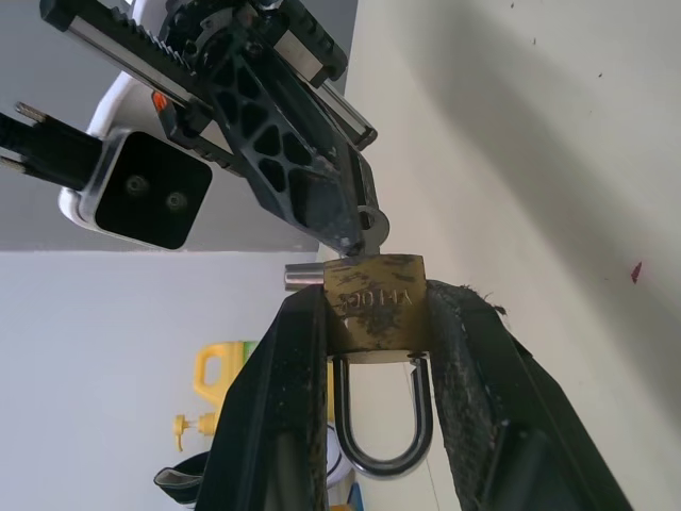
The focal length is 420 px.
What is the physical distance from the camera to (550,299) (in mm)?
175

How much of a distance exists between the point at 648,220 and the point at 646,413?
0.061m

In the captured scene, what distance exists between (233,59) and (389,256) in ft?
0.225

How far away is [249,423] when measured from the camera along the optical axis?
61mm

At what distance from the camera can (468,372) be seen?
67mm

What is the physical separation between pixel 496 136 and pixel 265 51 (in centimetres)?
14.9

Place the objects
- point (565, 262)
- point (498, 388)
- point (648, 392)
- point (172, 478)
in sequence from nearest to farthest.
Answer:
point (498, 388), point (648, 392), point (565, 262), point (172, 478)

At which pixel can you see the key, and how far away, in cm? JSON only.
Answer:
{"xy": [368, 227], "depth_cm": 10.6}

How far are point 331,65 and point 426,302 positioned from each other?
102mm

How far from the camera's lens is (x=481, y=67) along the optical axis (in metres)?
0.232

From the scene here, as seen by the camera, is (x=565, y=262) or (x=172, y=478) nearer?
(x=565, y=262)

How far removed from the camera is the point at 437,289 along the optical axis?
0.092m

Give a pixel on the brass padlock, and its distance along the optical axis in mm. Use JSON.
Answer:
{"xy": [375, 302], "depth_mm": 94}

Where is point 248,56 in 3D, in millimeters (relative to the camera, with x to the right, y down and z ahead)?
(-25, -53, 111)

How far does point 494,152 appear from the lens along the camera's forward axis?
221 mm

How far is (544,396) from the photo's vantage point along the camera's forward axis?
0.205 ft

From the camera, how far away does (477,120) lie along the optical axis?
238 millimetres

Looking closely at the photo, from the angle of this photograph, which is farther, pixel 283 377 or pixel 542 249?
pixel 542 249

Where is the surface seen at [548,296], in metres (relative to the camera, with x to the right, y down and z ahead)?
(0.088, 0.017, 0.177)
